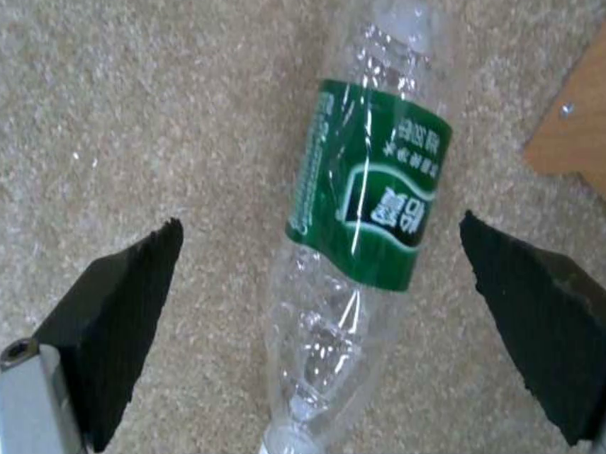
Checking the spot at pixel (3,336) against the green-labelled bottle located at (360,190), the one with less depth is the green-labelled bottle located at (360,190).
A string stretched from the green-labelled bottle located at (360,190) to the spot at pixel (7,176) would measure 189 mm.
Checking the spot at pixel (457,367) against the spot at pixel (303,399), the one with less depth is the spot at pixel (303,399).
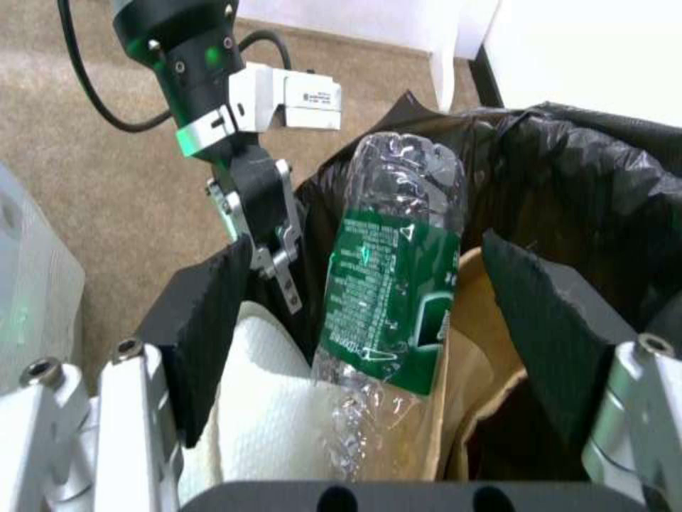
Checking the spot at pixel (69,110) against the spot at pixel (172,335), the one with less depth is the spot at pixel (172,335).
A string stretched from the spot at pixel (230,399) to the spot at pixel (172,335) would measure 77 mm.
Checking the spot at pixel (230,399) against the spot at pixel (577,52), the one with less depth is the spot at pixel (230,399).
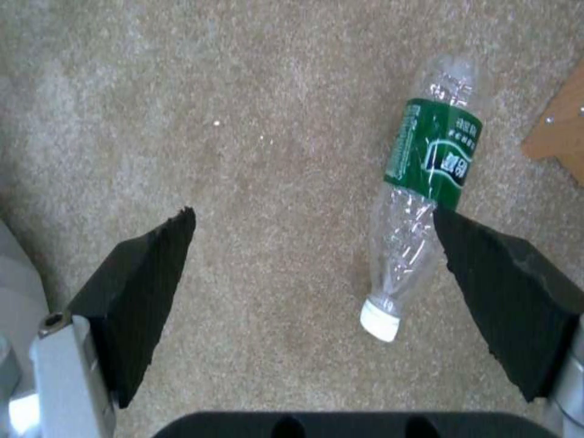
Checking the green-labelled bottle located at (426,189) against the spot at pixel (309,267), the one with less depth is the green-labelled bottle located at (426,189).
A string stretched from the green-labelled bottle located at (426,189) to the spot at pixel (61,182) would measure 347 mm.
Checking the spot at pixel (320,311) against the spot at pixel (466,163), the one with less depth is the spot at pixel (466,163).
